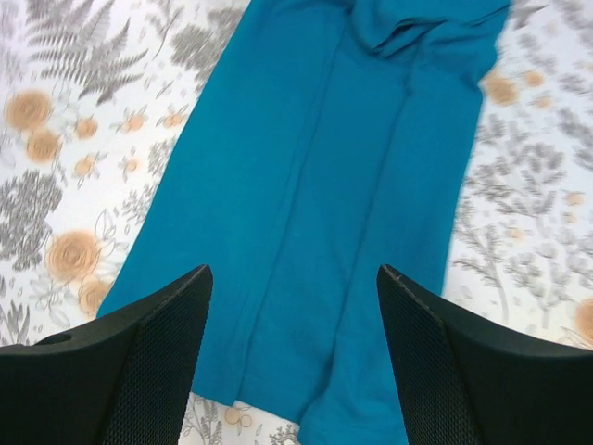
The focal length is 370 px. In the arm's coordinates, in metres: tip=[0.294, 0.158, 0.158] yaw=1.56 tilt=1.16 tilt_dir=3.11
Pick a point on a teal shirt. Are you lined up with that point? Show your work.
Teal shirt: at (324, 185)
Going straight down, the gripper lands at: (286, 303)
Offset right in the image ≈ 0.031 m
Offset up in the image ≈ 0.098 m
Image right, in the arm's axes = (cos(yaw), sin(yaw)) = (cos(1.56), sin(1.56)) = (0.011, 1.000)
Image up, in the arm's axes = (-sin(yaw), cos(yaw)) = (-1.000, 0.011)
Move = offset right × image right + offset up × image up = 0.031 × (0.011, 1.000) + 0.098 × (-1.000, 0.011) = (-0.098, 0.032) m
Target = tip + move = (0.294, 0.158) + (-0.098, 0.032) = (0.196, 0.190) m
Length of the move = √((-0.098)² + 0.032²) = 0.103 m
Lined up (within 0.02 m)? 0.103 ≥ 0.02, so no
